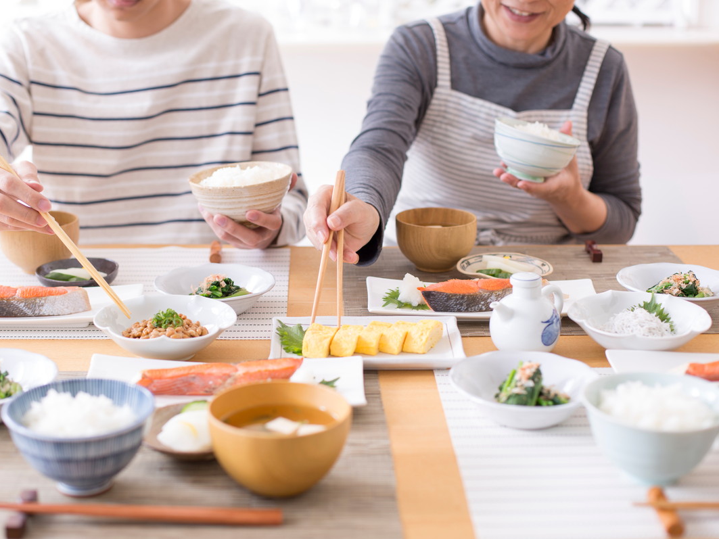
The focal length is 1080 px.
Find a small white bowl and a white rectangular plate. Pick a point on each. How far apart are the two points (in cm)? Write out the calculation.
Small white bowl: at (497, 370), depth ~ 96.8 cm
White rectangular plate: at (302, 375), depth ~ 96.4 cm
Gap in the image plane ~ 17.5 cm
Depth gap = 96.8 - 96.4 = 0.4 cm
Straight-line distance = sqrt(gap in the image plane**2 + depth gap**2) = sqrt(17.5**2 + 0.4**2) = 17.5 cm
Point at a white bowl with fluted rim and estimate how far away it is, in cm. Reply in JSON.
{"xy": [627, 299], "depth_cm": 112.9}
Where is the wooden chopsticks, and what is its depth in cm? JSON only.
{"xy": [152, 513], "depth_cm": 80.7}
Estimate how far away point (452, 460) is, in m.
0.882
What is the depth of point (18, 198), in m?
1.124
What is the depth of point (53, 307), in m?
1.138
